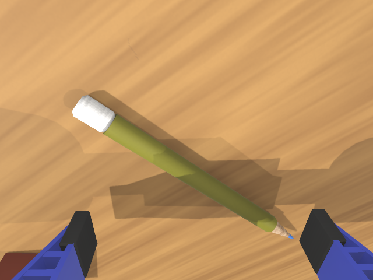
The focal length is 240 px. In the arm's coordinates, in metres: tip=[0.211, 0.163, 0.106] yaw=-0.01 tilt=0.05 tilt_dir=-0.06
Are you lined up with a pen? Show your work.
Pen: at (172, 162)
Spot straight below the gripper: (197, 201)
Offset right in the picture ≈ -0.011 m
Offset up in the picture ≈ 0.027 m
Picture right, in the arm's axes = (cos(yaw), sin(yaw)) = (cos(-0.01), sin(-0.01)) = (1.000, -0.010)
Picture up, in the arm's axes = (-sin(yaw), cos(yaw)) = (0.010, 1.000)
Move = offset right · picture right + offset up · picture up = -0.011 · (1.000, -0.010) + 0.027 · (0.010, 1.000) = (-0.011, 0.027) m
Target = tip + move = (0.211, 0.163) + (-0.011, 0.027) = (0.200, 0.190) m
Distance to move = √((-0.011)² + 0.027²) = 0.029 m
Lined up (within 0.02 m)? 0.029 ≥ 0.02, so no
